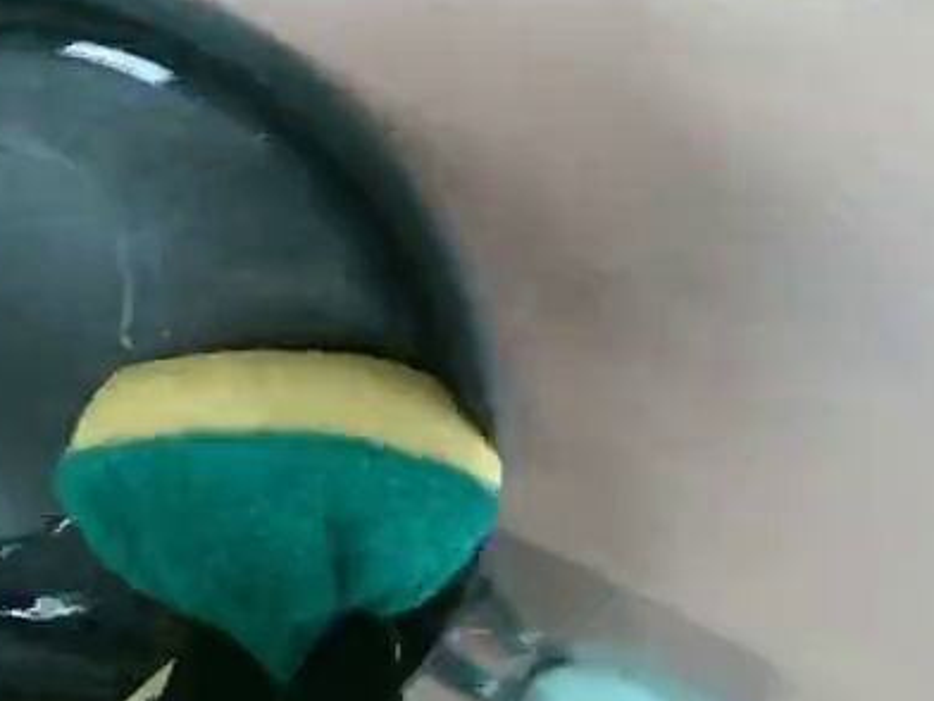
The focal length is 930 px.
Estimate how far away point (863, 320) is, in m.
0.16
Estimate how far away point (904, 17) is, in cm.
14.3
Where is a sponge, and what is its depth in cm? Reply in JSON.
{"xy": [275, 492], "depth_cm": 13.8}
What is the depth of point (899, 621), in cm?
18.6
